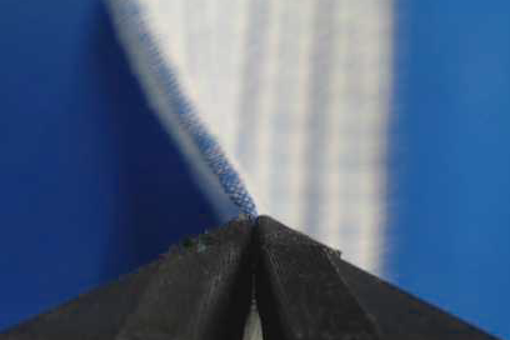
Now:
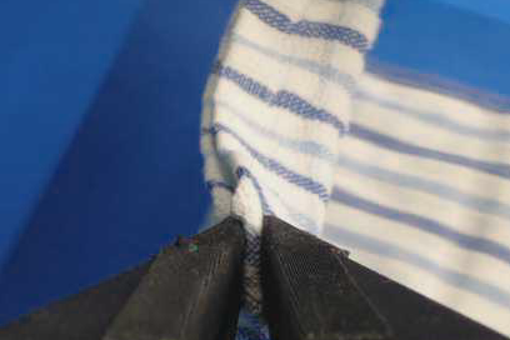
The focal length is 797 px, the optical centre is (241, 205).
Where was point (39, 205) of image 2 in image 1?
out of view
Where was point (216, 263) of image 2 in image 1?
on the gripper
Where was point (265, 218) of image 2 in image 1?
moved
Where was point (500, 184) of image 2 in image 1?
out of view
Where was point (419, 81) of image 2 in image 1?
out of view
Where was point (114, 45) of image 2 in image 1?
out of view
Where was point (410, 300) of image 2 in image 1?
on the gripper
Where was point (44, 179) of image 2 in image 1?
out of view
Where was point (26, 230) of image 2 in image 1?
out of view
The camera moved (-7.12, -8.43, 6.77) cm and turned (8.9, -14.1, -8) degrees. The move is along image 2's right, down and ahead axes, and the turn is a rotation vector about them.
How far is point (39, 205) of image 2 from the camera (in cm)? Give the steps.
In image 1: out of view, so can't triangulate
Depth by eye ≈ 26.7 cm
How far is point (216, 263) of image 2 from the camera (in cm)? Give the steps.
In image 1: it moves with the camera, so can't triangulate
Depth by eye ≈ 11.7 cm
